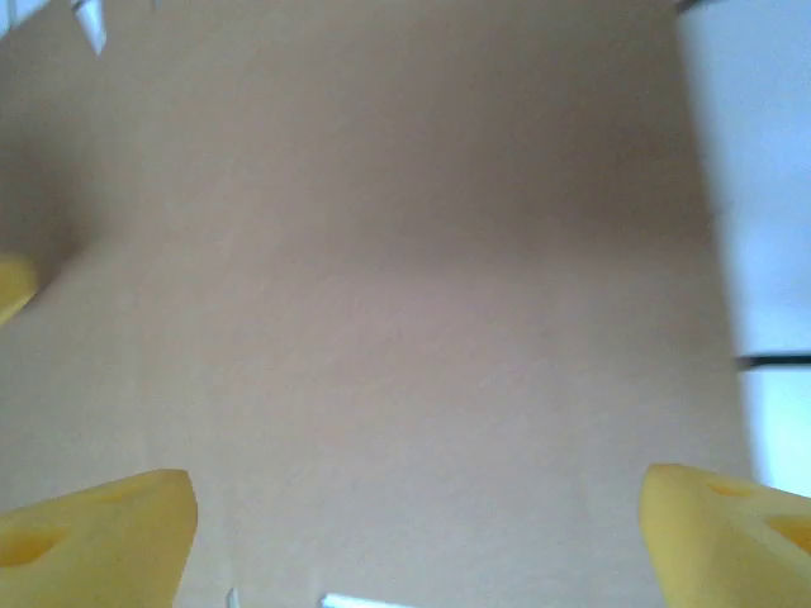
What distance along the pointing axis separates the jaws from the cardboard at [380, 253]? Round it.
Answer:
About 4 in, forward only.
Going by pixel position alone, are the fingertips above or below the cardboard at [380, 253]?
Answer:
In the photo, the fingertips are below the cardboard at [380, 253].
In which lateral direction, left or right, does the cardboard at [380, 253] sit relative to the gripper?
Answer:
Left, that's it.
